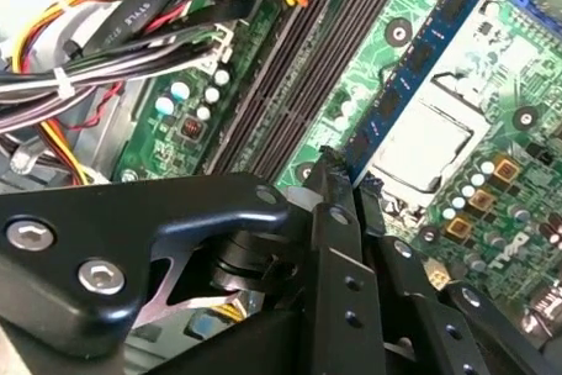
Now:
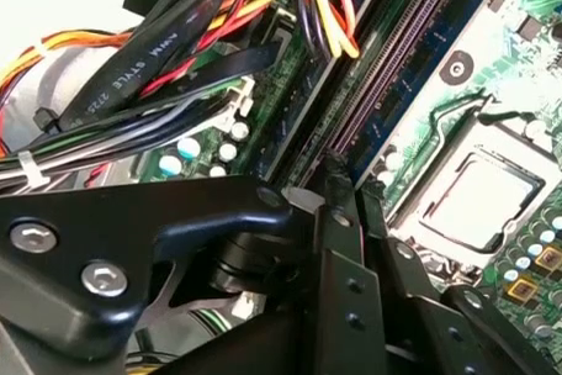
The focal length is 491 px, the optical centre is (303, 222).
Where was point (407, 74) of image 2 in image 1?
[357, 35]
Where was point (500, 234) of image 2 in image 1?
[439, 178]
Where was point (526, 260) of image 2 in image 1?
[461, 200]
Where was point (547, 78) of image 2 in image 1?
[474, 43]
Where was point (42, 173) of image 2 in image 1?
[71, 84]
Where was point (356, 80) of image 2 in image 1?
[317, 41]
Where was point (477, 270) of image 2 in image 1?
[421, 210]
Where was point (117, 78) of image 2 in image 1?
[128, 16]
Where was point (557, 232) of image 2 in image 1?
[487, 177]
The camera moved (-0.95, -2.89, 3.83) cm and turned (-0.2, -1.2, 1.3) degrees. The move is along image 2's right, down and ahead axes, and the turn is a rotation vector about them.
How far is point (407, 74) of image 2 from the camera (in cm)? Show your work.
In image 1: (357, 35)
Lens distortion: small
With the camera's turn undone = (357, 35) rotated by (0.2, 1.2, -1.3) degrees = (363, 31)
Shift in x = 363 − 407 = -44 px
Pixels from centre = 363 − 303 = 60 px
Depth = (focal length × move right − pixels from centre × move ahead) ÷ shift = (491 × (-0.95) − 60 × 3.83) ÷ (-44) = (-466.45 − 229.8) ÷ (-44) = -696.25 ÷ (-44) = 15.8 cm
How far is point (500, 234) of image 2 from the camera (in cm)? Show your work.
In image 1: (439, 178)
Lens distortion: small
With the camera's turn undone = (439, 178) rotated by (0.2, 1.2, -1.3) degrees = (449, 173)
Shift in y = 173 − 234 = -61 px
Pixels from centre = 173 − 222 = -49 px
Depth = (focal length × move down − pixels from centre × move ahead) ÷ shift = (491 × (-2.89) − (-49) × 3.83) ÷ (-61) = (-1418.99 − (-187.67)) ÷ (-61) = -1231.32 ÷ (-61) = 20.2 cm
